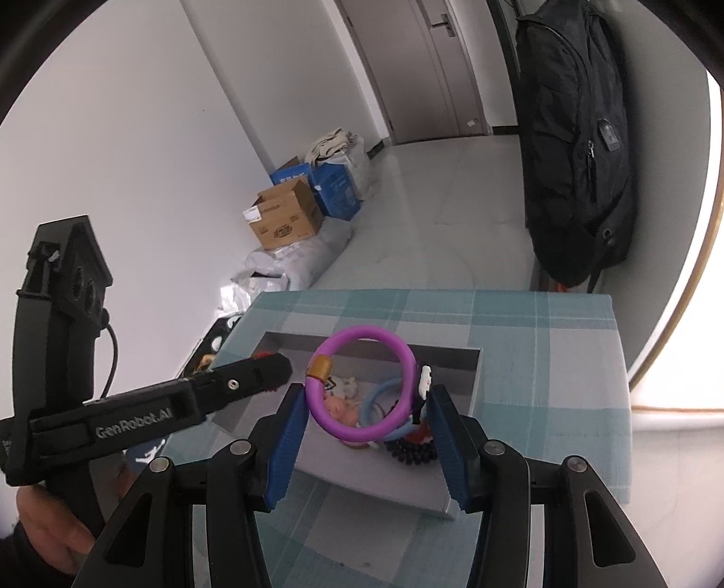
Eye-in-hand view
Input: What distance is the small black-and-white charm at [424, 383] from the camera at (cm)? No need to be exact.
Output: 10cm.
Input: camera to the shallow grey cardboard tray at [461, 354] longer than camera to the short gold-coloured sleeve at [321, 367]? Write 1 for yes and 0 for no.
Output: 1
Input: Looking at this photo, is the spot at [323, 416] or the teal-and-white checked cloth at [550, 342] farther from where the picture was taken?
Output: The teal-and-white checked cloth at [550, 342].
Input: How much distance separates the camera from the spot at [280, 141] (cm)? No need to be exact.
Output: 133cm.
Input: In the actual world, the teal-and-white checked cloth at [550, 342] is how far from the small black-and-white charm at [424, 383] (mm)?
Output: 162mm.
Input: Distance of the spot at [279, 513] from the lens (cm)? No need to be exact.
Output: 17cm.
